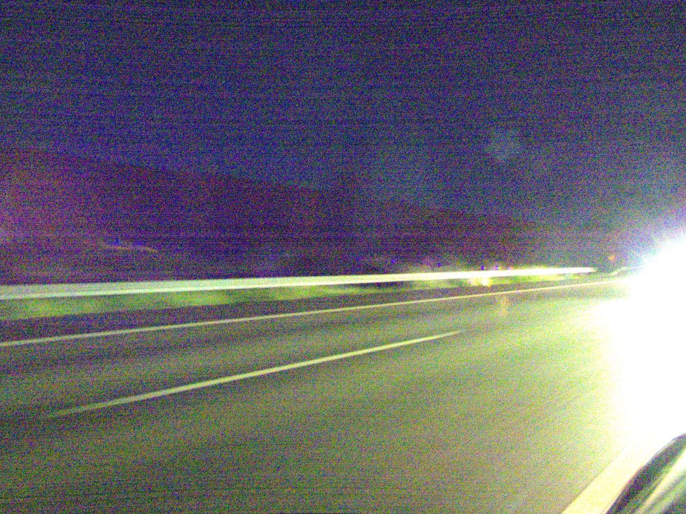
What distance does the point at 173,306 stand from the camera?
38.8 ft

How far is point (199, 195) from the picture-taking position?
18134 mm

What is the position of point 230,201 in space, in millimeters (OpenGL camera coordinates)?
(-5140, 2438, -19070)

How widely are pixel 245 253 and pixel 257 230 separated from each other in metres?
1.49

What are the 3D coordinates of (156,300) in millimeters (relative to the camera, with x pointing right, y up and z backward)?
(-5279, -1174, -11761)

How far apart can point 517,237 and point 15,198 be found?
3665 cm

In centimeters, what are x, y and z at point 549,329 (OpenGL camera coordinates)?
(415, -141, -887)

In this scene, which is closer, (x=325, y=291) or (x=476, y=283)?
(x=325, y=291)

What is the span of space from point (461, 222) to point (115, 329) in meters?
28.1

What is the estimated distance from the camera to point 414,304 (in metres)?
13.1

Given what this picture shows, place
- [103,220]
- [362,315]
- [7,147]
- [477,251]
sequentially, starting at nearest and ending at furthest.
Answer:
[362,315] < [7,147] < [103,220] < [477,251]

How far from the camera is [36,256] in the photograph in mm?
13221

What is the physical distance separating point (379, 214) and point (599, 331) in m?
18.1

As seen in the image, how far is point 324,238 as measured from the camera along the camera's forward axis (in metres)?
20.4

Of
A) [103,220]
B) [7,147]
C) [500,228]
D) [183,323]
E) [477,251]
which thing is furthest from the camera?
[500,228]

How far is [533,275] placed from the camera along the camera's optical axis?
1095 inches

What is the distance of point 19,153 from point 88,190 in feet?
7.62

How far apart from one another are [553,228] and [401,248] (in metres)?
24.2

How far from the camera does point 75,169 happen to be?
48.4 feet

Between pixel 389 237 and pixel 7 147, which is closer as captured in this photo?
pixel 7 147

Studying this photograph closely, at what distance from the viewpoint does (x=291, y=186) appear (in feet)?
70.5

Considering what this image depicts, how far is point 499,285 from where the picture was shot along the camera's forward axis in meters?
22.2

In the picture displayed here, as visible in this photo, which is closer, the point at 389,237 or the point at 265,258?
the point at 265,258
